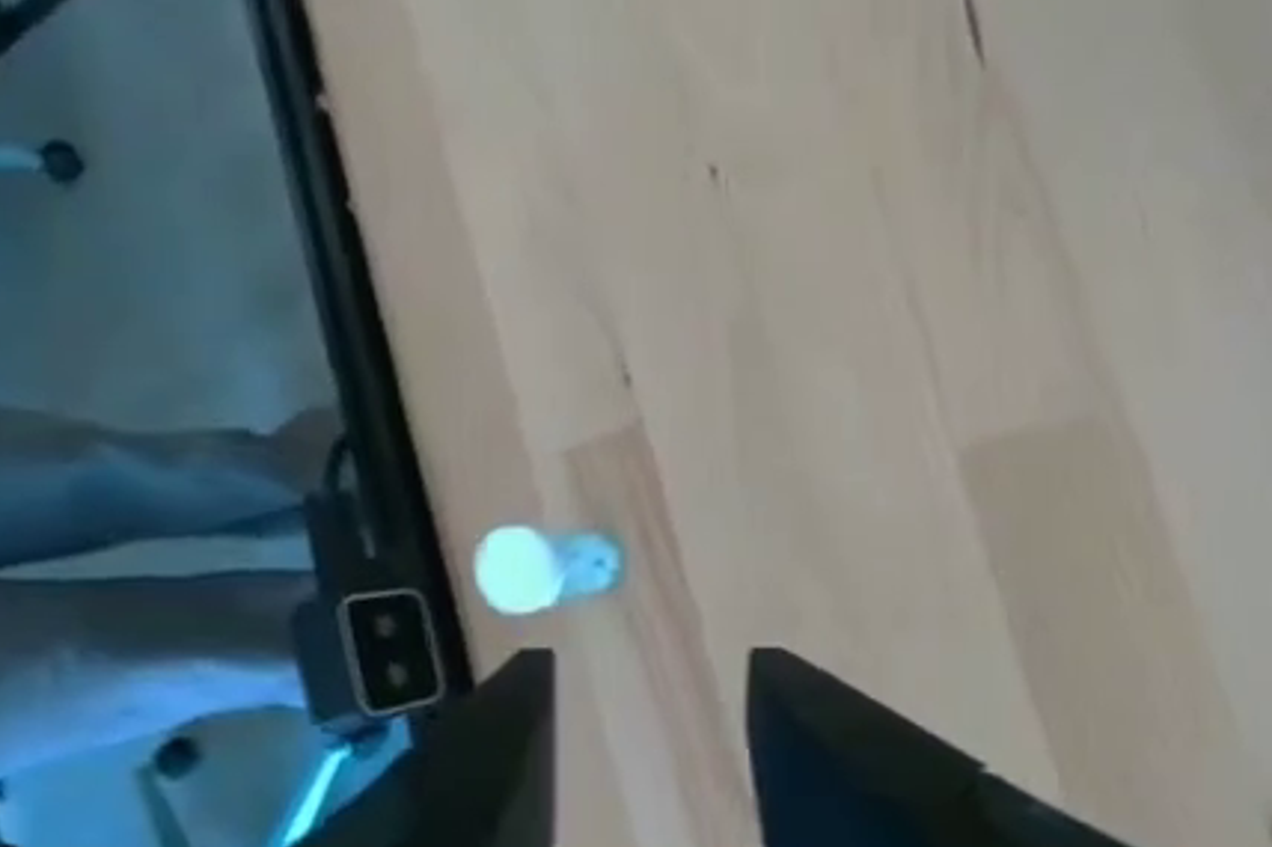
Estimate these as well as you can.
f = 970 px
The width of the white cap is 2.7 centimeters.
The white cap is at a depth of 29.2 centimeters.
